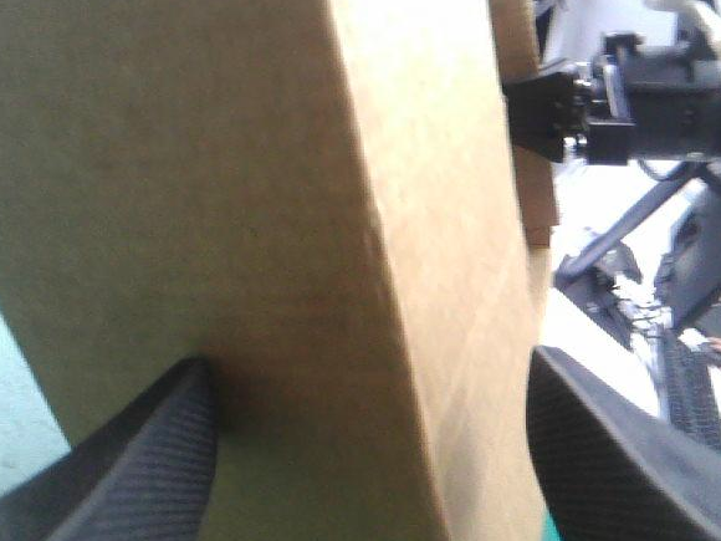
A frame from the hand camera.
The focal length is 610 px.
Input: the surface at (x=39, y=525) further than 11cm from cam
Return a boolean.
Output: false
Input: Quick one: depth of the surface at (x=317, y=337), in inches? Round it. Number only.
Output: 4
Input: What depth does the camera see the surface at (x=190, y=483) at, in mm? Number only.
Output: 106
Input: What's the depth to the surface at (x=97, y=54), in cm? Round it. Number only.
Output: 10
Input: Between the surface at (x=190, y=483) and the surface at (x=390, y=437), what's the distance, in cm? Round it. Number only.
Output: 4
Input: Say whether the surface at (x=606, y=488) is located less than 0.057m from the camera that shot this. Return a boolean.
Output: false
